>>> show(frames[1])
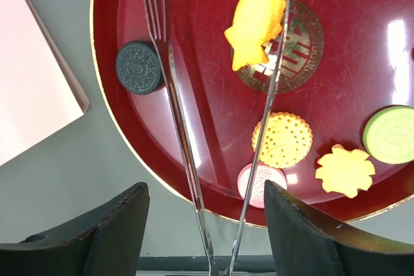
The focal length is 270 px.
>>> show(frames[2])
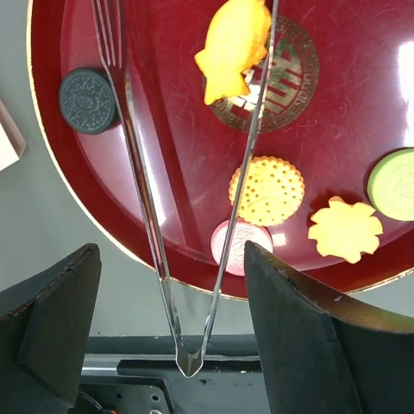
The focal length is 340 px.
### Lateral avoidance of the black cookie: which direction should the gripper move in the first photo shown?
right

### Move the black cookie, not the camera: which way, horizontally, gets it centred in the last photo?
right

